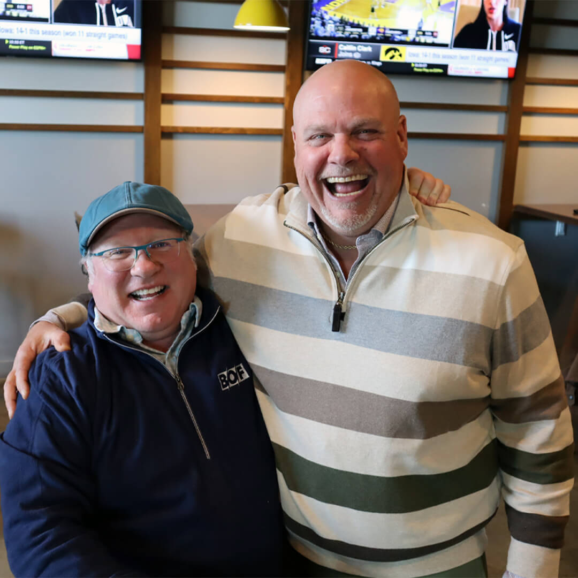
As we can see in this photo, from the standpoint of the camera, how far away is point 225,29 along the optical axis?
4.19 m

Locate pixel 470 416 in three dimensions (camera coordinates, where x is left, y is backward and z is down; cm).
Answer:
(-40, -137, 28)

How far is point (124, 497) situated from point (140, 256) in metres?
0.50

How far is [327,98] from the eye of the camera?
139 centimetres

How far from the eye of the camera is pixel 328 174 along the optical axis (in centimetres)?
140

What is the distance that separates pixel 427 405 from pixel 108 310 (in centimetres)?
71

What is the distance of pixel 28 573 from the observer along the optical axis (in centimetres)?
113

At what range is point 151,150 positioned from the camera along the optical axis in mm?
4172

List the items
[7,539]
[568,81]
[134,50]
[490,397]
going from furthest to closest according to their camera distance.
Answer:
[568,81] → [134,50] → [490,397] → [7,539]

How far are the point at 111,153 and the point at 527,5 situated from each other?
10.3 feet

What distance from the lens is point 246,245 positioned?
151 cm

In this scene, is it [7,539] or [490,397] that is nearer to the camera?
[7,539]

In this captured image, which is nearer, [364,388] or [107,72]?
[364,388]

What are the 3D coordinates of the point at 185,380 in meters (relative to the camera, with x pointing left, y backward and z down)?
(0.22, -1.32, 0.20)

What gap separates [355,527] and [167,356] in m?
0.55

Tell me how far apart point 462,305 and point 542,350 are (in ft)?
0.67

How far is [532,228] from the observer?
15.9 feet

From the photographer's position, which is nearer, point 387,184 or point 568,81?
point 387,184

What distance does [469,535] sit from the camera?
1390 mm

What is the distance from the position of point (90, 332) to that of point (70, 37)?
3.14 metres

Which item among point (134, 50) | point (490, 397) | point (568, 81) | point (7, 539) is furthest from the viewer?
point (568, 81)

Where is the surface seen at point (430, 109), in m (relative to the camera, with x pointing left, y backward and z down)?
(-1.06, -4.62, -1.35)

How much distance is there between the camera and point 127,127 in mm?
4137
